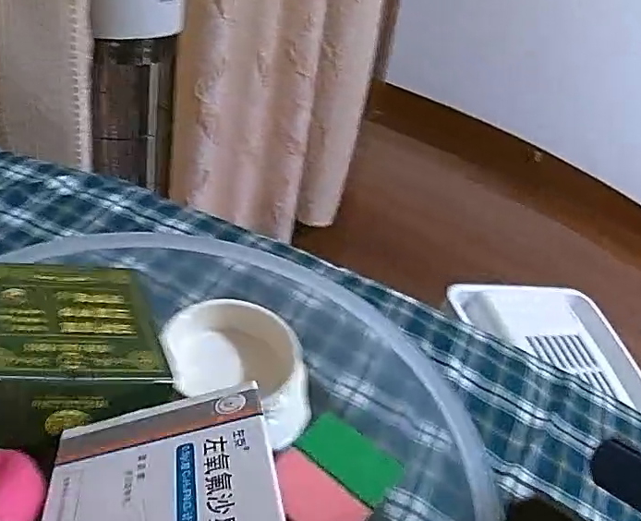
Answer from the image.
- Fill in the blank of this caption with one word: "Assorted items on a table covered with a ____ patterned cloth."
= Plaid
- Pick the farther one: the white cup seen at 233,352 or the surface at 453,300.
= surface at 453,300
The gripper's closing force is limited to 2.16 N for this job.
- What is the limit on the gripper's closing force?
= The closing force is limited to 2.16 N.
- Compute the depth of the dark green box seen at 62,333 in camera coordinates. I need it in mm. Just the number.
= 164
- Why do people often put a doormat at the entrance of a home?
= It lets people wipe dirt and water off their shoes before walking inside.
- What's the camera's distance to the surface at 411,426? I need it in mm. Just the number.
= 213
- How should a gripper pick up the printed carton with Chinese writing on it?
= Grip it gently by opposite sides so the thin cardboard is not crushed.
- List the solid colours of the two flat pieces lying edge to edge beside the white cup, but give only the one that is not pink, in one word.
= Green
